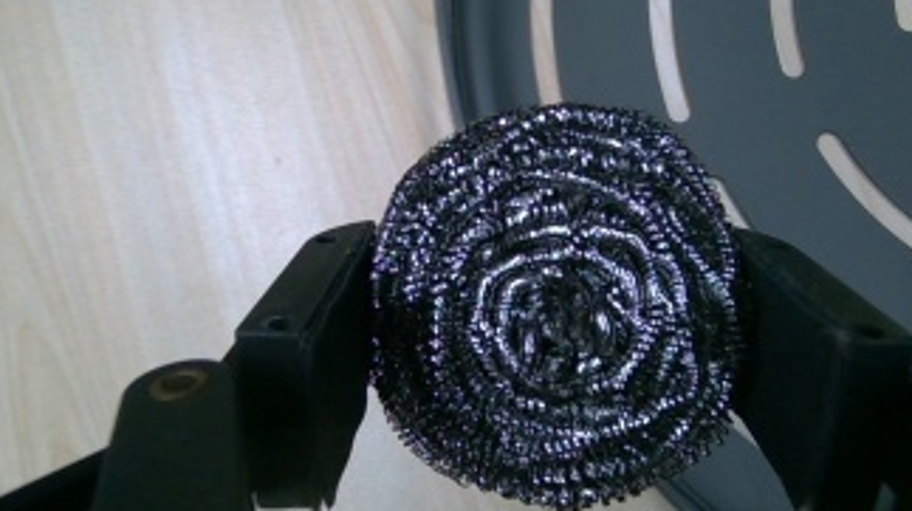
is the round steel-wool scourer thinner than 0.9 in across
nope
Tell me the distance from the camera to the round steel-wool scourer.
3 in
